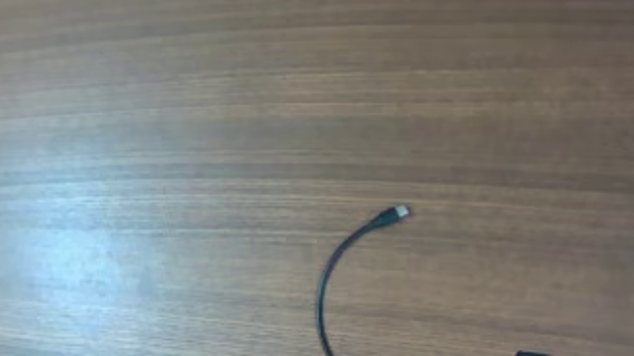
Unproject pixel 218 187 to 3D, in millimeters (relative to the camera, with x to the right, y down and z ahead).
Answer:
(-82, 8, 515)

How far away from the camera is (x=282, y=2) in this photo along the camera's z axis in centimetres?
55.3

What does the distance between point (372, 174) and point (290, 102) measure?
3.60 inches

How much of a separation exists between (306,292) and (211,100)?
0.183 m

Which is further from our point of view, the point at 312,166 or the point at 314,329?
the point at 312,166

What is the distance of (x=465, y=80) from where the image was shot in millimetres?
508

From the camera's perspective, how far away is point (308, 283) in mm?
483

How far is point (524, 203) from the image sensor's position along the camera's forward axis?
0.477m

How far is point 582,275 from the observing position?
45.9 centimetres

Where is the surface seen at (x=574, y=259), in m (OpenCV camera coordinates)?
(0.172, 0.055, 0.462)

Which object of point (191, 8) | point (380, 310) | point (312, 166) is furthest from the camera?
point (191, 8)

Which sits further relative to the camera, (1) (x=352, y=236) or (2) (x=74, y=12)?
(2) (x=74, y=12)

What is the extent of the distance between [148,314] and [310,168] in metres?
0.174

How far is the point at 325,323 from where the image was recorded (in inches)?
18.62

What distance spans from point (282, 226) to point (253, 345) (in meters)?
0.092

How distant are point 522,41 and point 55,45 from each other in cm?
41.6

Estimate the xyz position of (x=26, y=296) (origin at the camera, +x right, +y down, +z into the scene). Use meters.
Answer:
(-0.249, 0.103, 0.513)

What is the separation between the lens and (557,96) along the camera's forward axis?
0.495 metres

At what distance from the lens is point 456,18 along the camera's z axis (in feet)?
1.718

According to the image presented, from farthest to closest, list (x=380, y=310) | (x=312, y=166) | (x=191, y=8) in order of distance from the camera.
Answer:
(x=191, y=8)
(x=312, y=166)
(x=380, y=310)

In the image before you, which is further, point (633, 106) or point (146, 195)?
point (146, 195)

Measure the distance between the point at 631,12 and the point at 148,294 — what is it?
0.426 m

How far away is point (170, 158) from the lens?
0.529 m
